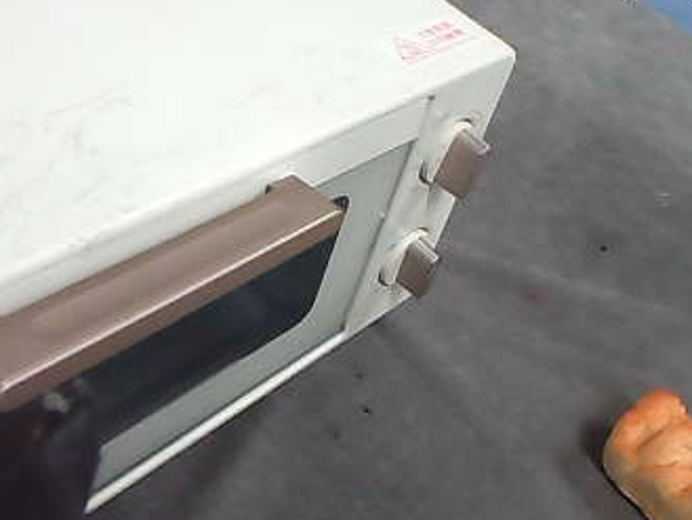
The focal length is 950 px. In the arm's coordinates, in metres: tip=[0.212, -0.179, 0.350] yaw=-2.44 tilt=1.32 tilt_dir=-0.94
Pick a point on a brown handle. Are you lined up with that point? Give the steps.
Brown handle: pixel (24, 354)
Spot straight below the gripper: below the image
Offset right in the image ~ -0.088 m
Offset up in the image ~ 0.106 m
Image right, in the arm's axes = (cos(yaw), sin(yaw)) = (cos(-2.44), sin(-2.44)) = (-0.764, -0.645)
Image up, in the arm's axes = (-sin(yaw), cos(yaw)) = (0.645, -0.764)
Move = offset right * image right + offset up * image up = -0.088 * (-0.764, -0.645) + 0.106 * (0.645, -0.764) = (0.136, -0.024) m
Goal = tip + move = (0.212, -0.179) + (0.136, -0.024) = (0.348, -0.203) m
Length of the move = sqrt(0.136**2 + (-0.024)**2) = 0.138 m
Lined up (within 0.02 m)? 0.138 >= 0.02, so no
